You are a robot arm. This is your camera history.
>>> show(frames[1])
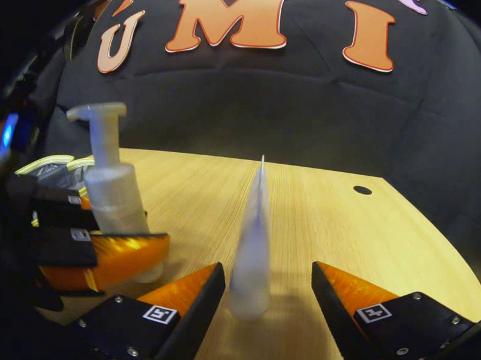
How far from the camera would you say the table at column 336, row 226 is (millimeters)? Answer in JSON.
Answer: {"estimate_mm": 313}
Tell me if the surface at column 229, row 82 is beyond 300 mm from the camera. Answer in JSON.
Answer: {"estimate": true}
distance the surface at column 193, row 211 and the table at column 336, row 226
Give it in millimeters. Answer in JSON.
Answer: {"estimate_mm": 265}
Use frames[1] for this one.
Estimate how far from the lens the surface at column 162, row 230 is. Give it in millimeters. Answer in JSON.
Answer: {"estimate_mm": 292}
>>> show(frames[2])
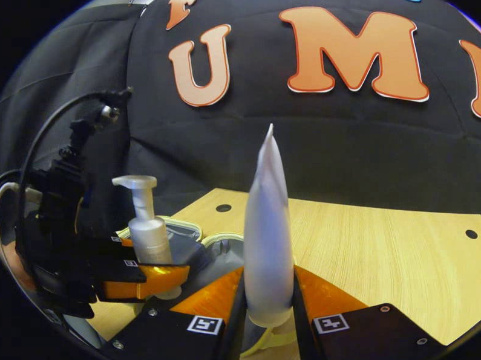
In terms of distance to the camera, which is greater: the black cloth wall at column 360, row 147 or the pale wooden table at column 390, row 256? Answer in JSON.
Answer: {"estimate": "black cloth wall"}
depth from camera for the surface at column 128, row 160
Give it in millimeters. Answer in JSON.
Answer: {"estimate_mm": 881}
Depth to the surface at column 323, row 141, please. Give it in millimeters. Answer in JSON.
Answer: {"estimate_mm": 483}
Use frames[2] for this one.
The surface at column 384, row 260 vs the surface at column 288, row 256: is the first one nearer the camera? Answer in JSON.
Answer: {"estimate": false}
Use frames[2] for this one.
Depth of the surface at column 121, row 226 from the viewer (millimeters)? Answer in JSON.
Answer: {"estimate_mm": 746}
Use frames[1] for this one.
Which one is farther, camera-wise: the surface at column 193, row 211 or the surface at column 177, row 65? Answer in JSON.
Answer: {"estimate": "surface at column 177, row 65"}
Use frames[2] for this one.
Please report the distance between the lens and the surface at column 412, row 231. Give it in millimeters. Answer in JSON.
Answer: {"estimate_mm": 364}
